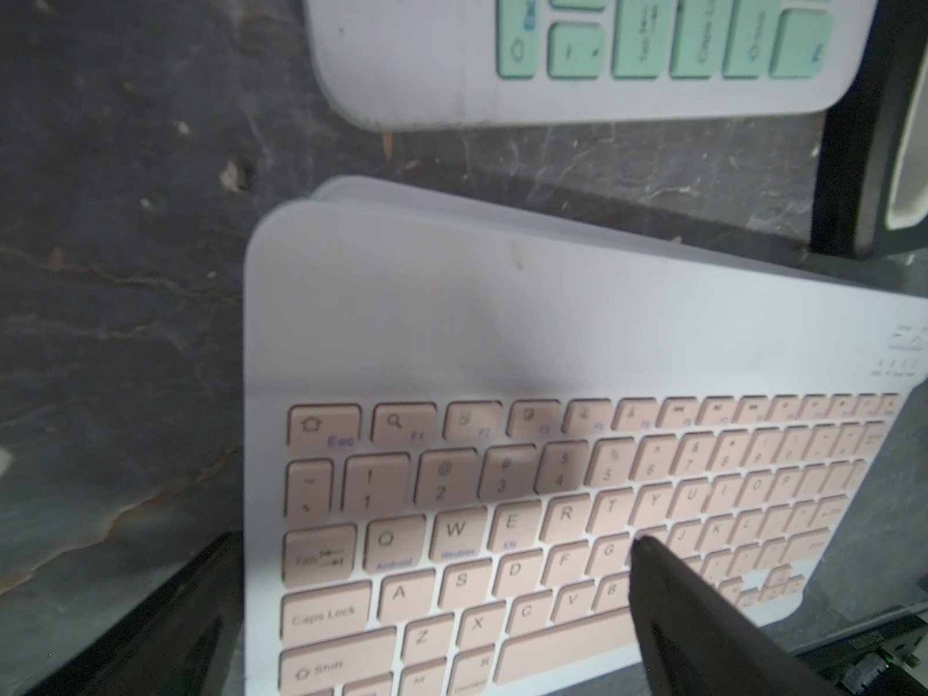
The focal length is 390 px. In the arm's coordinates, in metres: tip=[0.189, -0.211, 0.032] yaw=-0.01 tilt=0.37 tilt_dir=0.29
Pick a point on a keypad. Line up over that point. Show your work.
Keypad: pixel (692, 39)
Spot straight below the gripper: (432, 548)
Offset right in the picture ≈ 0.070 m
Offset up in the picture ≈ 0.111 m
Picture right, in the arm's axes = (cos(yaw), sin(yaw)) = (cos(-0.01), sin(-0.01)) = (1.000, -0.010)
Picture up, in the arm's axes = (-sin(yaw), cos(yaw)) = (0.010, 1.000)
Move = offset right × picture right + offset up × picture up = 0.070 × (1.000, -0.010) + 0.111 × (0.010, 1.000) = (0.071, 0.110) m
New position = tip + move = (0.189, -0.211) + (0.071, 0.110) = (0.260, -0.101) m
Length of the move = √(0.071² + 0.110²) = 0.131 m
Lined up already (within 0.02 m)? 0.131 ≥ 0.02, so no
